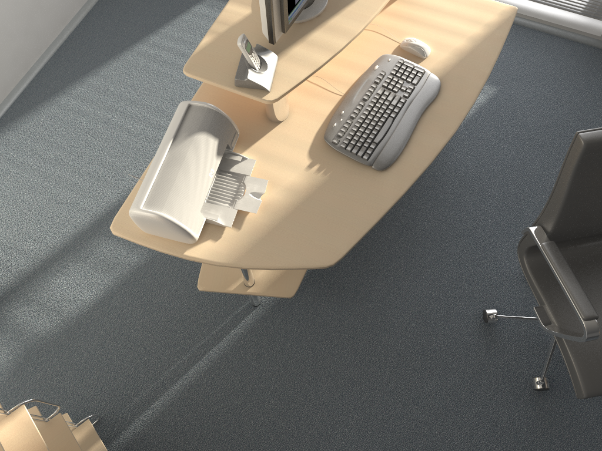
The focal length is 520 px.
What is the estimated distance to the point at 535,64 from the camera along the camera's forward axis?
286 cm

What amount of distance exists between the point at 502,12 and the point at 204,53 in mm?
1174

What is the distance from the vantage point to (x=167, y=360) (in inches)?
87.0

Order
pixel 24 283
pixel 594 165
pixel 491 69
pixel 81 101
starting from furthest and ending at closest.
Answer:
pixel 81 101
pixel 24 283
pixel 491 69
pixel 594 165

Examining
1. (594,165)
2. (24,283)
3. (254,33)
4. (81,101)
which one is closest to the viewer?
(594,165)

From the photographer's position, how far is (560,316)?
1.72m

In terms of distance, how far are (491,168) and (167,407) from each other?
1863mm

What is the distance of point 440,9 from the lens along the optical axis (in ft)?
6.71

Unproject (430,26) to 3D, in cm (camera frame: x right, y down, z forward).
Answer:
(50, -77, 201)

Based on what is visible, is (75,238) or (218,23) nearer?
(218,23)

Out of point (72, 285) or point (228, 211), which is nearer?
point (228, 211)

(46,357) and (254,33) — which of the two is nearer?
(254,33)

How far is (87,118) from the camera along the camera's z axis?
108 inches

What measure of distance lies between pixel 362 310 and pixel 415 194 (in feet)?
2.11

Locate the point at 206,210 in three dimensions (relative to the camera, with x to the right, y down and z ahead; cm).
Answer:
(-30, -5, 167)

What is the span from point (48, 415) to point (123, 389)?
0.31 m

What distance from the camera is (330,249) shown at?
1622mm

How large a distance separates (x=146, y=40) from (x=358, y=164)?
184 centimetres

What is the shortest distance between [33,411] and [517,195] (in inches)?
87.6

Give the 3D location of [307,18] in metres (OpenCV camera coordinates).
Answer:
(0.02, -0.72, 1.81)

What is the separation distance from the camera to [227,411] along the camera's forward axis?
2.12 meters

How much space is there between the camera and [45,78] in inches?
113

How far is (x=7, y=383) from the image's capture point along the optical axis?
2.18m
